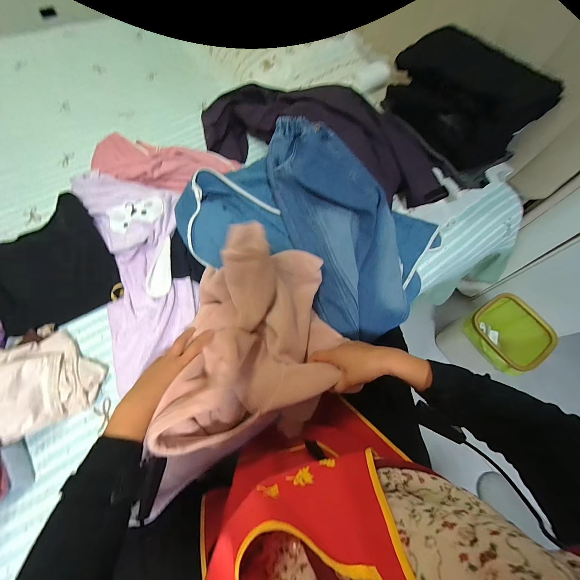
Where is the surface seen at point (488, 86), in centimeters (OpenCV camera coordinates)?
(47.8, -48.8, 61.0)

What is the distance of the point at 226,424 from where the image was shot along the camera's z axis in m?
0.45

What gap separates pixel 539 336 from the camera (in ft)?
3.18

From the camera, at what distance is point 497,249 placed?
0.87m

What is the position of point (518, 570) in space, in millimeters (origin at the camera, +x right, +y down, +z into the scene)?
(125, 154, 139)

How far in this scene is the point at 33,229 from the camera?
0.70 metres

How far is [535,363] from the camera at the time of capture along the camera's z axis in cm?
113.5

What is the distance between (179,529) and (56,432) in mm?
396

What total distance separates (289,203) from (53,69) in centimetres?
121.1

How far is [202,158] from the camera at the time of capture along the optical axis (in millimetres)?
788

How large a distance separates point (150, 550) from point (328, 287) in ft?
2.38

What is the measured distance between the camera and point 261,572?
0.690 feet

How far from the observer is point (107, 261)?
63.4 centimetres

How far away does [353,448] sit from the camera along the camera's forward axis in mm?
500

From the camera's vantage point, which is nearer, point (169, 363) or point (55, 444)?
point (169, 363)

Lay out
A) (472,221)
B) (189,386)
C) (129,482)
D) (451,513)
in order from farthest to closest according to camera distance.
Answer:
(472,221), (189,386), (129,482), (451,513)

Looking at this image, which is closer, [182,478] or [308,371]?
[308,371]

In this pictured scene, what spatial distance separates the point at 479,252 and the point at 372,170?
457 mm

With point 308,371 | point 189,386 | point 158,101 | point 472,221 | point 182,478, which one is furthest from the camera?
point 158,101

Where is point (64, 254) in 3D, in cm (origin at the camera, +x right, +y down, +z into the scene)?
(-54.8, -8.6, 61.8)

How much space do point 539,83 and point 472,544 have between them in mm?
854

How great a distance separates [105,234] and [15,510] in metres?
0.56

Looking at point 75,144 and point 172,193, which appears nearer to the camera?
point 172,193
